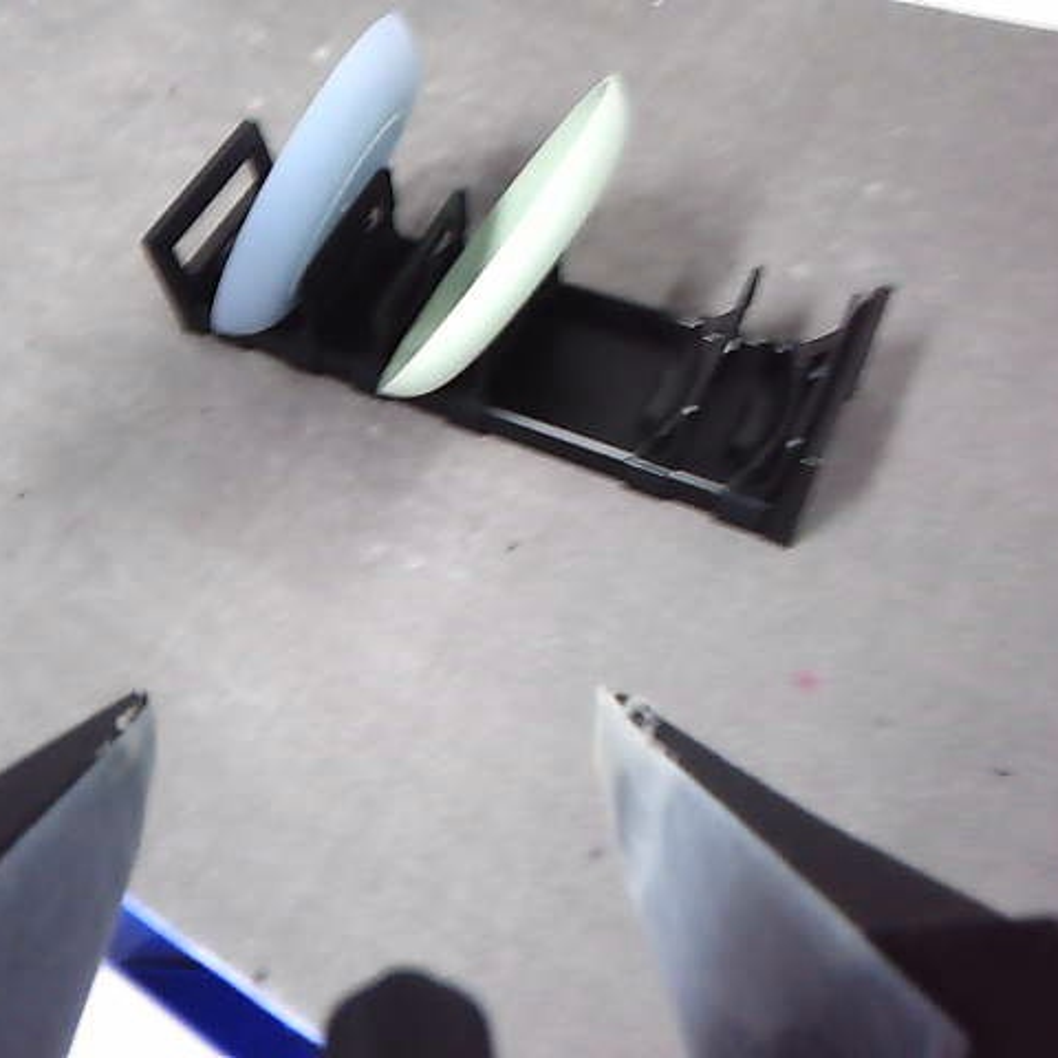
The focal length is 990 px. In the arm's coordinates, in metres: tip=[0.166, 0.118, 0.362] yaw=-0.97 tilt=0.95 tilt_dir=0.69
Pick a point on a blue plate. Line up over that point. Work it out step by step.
Blue plate: at (316, 173)
Spot straight below the gripper: (483, 1029)
Error right in the image ~ -0.060 m
Error up in the image ~ 0.351 m
Image right, in the arm's axes = (cos(yaw), sin(yaw)) = (cos(-0.97), sin(-0.97)) = (0.565, -0.825)
Image up, in the arm's axes = (-sin(yaw), cos(yaw)) = (0.825, 0.565)
Move = error right * image right + error up * image up = -0.060 * (0.565, -0.825) + 0.351 * (0.825, 0.565) = (0.256, 0.248) m
Target = tip + move = (0.166, 0.118) + (0.256, 0.248) = (0.422, 0.366) m
Distance to move = sqrt(0.256**2 + 0.248**2) = 0.356 m
Lined up already (within 0.02 m)? 0.356 >= 0.02, so no
